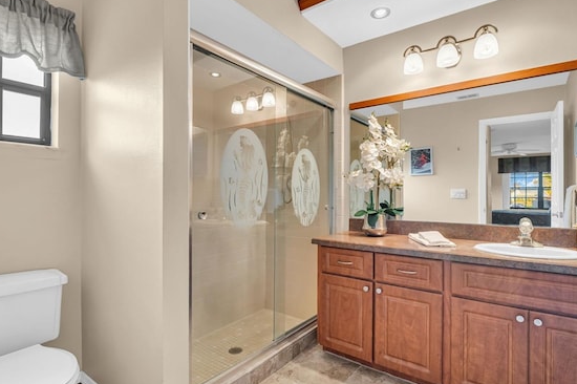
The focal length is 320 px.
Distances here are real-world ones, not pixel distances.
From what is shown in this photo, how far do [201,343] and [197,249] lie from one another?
2.17 feet

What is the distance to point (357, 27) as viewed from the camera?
2.48m

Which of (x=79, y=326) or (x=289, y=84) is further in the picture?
(x=289, y=84)

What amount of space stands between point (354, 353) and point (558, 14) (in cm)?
249

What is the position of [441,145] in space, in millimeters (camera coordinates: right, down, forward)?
(1143, -349, 2385)

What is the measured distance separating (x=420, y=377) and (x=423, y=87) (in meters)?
1.98

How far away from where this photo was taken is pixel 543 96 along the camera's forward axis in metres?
2.04

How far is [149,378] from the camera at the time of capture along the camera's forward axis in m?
1.48

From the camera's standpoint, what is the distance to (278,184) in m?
2.42

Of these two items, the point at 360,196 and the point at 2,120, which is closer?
the point at 2,120

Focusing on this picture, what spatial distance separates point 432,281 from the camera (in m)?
1.81

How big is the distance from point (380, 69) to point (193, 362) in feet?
8.27

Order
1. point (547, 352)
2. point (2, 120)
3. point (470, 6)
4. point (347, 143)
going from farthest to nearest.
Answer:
point (347, 143) > point (470, 6) > point (2, 120) > point (547, 352)

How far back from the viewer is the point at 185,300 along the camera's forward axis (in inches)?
59.6

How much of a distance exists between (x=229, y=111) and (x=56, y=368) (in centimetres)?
164

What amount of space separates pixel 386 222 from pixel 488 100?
1.13 metres

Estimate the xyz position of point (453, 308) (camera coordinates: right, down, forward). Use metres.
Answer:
(0.90, 0.64, 1.74)

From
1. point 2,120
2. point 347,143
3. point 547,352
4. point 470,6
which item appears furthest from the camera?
point 347,143

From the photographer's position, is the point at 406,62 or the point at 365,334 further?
the point at 406,62

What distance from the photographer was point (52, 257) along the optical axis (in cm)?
187

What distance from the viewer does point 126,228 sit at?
1624 millimetres

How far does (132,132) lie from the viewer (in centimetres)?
159

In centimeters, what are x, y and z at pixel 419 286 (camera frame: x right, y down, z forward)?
(76, 55, 186)
